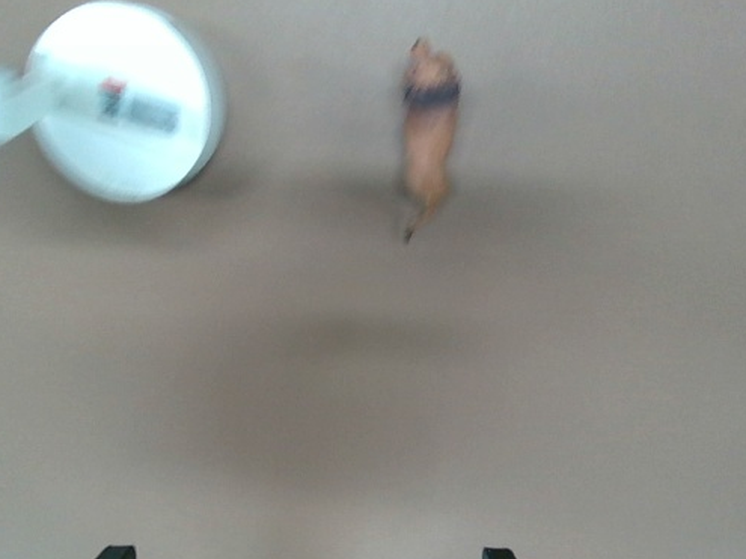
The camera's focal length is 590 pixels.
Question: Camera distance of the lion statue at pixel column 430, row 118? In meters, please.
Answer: 0.341 meters

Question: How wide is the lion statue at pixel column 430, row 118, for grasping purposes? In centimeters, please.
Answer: 3.1 centimeters

